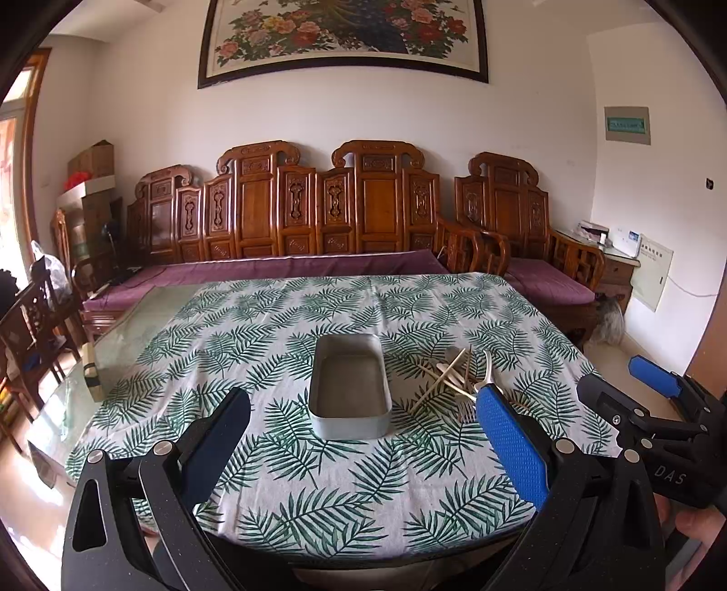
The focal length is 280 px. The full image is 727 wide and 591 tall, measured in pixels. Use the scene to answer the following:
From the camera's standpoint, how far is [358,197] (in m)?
1.473

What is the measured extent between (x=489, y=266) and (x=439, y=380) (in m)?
0.874

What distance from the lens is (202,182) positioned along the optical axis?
1.419m

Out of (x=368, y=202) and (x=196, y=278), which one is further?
(x=368, y=202)

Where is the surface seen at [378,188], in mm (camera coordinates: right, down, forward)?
(88, -679, 1465)

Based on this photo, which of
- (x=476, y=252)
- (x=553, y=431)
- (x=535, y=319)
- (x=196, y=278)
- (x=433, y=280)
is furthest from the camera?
(x=196, y=278)

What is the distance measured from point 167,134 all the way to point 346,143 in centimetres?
123.1

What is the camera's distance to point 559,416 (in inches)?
15.56

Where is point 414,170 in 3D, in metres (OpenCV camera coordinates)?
(0.291, -0.790, 1.434)

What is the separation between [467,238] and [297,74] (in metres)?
1.370

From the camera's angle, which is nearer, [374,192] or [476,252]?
[476,252]

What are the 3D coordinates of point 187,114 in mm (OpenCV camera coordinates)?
(-1127, -1256, 1199)

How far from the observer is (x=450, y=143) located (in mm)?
1412

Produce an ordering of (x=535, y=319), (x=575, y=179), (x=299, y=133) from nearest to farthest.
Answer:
(x=535, y=319) → (x=299, y=133) → (x=575, y=179)

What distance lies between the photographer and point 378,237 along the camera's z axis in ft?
5.047

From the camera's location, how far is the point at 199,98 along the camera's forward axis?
1.163m

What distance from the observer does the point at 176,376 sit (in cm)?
48.4

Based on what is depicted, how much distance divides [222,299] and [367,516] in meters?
0.741

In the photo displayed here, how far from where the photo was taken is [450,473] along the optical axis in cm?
33.1

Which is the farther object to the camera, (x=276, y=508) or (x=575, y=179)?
(x=575, y=179)

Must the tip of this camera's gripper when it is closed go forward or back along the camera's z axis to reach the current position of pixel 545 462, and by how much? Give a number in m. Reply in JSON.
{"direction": "back", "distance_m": 0.070}

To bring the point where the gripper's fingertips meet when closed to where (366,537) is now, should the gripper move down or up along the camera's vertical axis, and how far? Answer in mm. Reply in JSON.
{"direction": "down", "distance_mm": 237}

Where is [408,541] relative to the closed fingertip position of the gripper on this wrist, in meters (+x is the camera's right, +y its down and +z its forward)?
(0.055, 0.242, 0.116)

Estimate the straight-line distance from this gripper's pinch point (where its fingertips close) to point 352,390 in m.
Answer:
0.371

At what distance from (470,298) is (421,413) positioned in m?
0.484

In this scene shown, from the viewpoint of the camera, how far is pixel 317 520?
271 millimetres

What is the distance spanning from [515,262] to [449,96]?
109.7 cm
